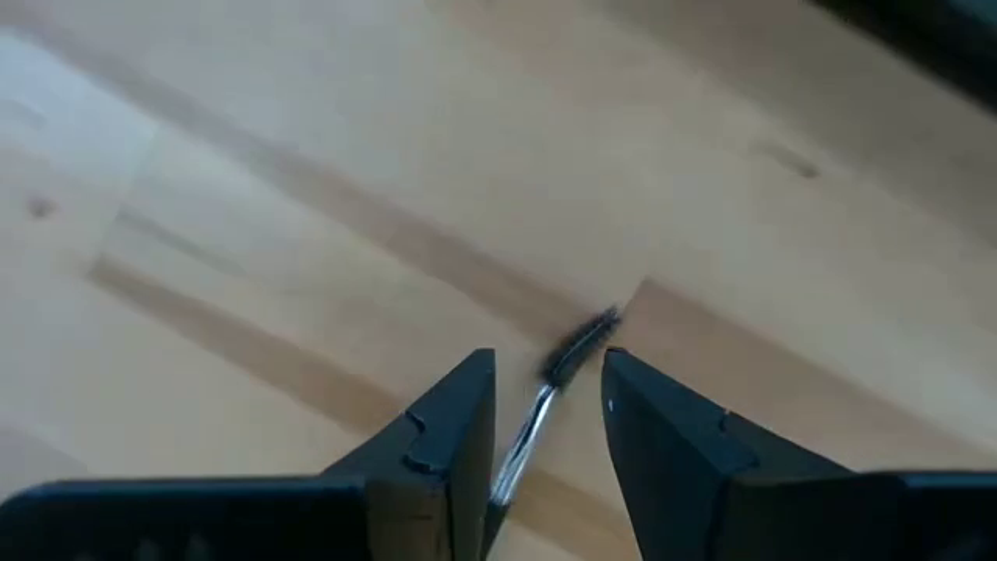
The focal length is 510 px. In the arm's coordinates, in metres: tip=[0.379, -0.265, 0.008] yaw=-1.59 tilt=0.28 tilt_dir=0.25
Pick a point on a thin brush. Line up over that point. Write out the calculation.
Thin brush: at (575, 351)
Going straight down, the gripper lands at: (558, 358)
Error right in the image ≈ 0.004 m
Error up in the image ≈ 0.002 m
Image right, in the arm's axes = (cos(yaw), sin(yaw)) = (cos(-1.59), sin(-1.59)) = (-0.019, -1.000)
Image up, in the arm's axes = (-sin(yaw), cos(yaw)) = (1.000, -0.019)
Move = error right × image right + error up × image up = 0.004 × (-0.019, -1.000) + 0.002 × (1.000, -0.019) = (0.002, -0.004) m
Goal = tip + move = (0.379, -0.265) + (0.002, -0.004) = (0.381, -0.269) m
Distance to move = √(0.002² + (-0.004)²) = 0.004 m
Lined up before moving (within 0.02 m)? 0.004 < 0.02, so yes
